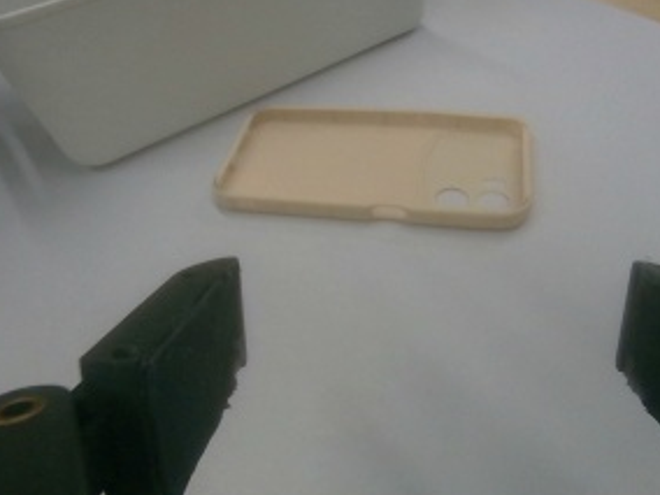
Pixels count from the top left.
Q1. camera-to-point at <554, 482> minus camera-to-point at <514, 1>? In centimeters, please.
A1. about -21 cm

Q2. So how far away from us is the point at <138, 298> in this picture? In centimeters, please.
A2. about 25 cm

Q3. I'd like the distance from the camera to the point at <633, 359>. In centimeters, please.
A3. about 9 cm

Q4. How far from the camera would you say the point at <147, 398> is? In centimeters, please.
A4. about 7 cm

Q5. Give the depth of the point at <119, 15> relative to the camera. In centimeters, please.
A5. about 26 cm

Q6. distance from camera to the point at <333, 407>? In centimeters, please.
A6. about 20 cm

